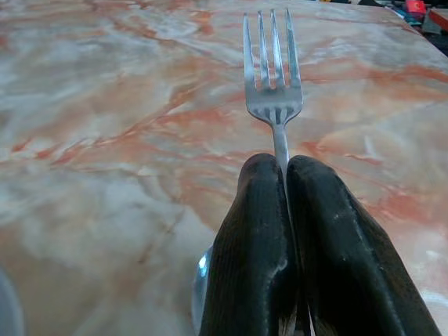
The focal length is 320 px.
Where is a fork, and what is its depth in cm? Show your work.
Pixel: (276, 105)
Edge pixels: (245, 101), (301, 94)
Span in the image = √((301 − 245)² + (101 − 94)²) = 56 px
Actual span ≈ 2.4 cm
Depth = focal length × actual span ÷ span in the image = 320 × 2.4 ÷ 56 = 13.7 cm
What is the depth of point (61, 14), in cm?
51.4
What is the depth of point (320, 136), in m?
0.285
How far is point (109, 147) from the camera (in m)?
0.251
